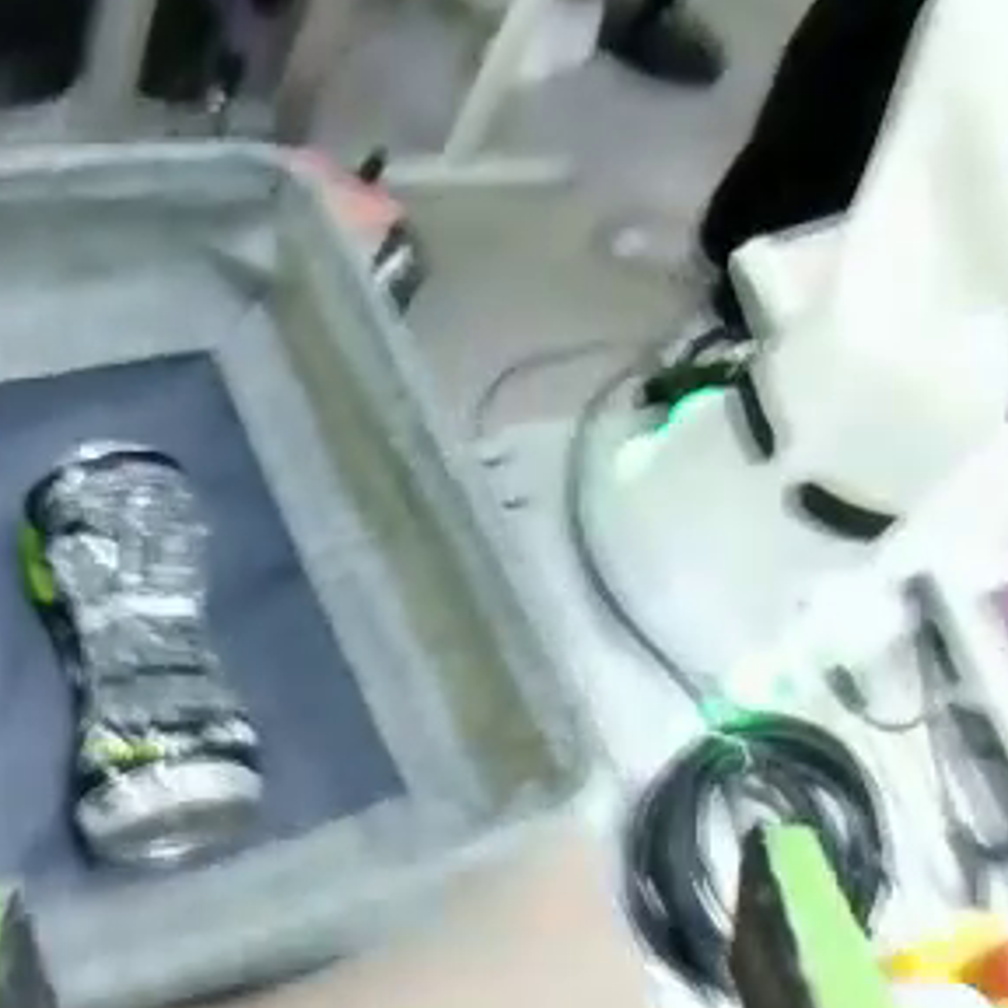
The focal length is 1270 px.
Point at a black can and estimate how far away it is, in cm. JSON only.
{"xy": [131, 652], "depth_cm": 39.4}
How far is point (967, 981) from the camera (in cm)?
55.9
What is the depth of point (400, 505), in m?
0.46
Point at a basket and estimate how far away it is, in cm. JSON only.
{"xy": [404, 575], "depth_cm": 46.5}
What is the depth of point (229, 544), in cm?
47.2
